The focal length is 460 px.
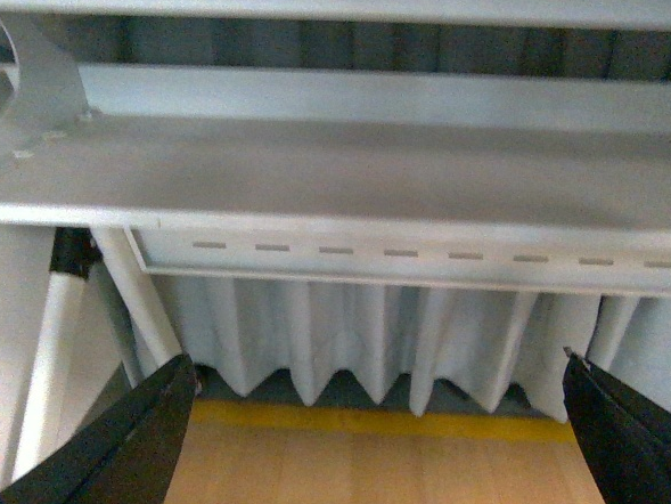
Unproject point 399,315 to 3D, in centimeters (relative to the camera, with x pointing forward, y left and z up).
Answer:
(78.4, -11.0, -10.9)

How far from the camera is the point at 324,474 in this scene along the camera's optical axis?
2.315 feet

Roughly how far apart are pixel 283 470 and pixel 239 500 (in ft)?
0.252

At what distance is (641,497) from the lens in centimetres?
7.6

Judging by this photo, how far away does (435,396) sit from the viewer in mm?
776

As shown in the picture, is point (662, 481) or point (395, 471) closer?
point (662, 481)

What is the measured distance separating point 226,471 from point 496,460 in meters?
0.429

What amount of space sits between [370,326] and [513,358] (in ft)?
0.767

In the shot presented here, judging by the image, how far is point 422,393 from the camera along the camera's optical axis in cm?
77.2

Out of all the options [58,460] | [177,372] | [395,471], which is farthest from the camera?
[395,471]

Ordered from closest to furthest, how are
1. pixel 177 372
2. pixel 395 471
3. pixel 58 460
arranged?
1. pixel 58 460
2. pixel 177 372
3. pixel 395 471

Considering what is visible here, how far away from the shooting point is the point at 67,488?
6.2 cm

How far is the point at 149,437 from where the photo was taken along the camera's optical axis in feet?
0.256

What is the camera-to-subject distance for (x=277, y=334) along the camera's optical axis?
2.569 ft

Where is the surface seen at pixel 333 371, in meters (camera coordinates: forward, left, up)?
(0.755, 0.004, -0.199)

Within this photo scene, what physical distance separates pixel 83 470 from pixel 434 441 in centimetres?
75.8

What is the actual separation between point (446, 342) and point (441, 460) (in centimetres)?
18.8

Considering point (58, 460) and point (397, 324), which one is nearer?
point (58, 460)

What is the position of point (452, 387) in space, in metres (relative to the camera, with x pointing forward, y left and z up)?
(0.778, -0.202, -0.232)

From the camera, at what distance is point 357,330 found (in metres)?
0.775

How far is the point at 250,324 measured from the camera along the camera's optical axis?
763 millimetres

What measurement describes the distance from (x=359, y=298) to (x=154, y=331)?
322 millimetres

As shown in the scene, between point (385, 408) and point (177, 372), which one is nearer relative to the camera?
point (177, 372)
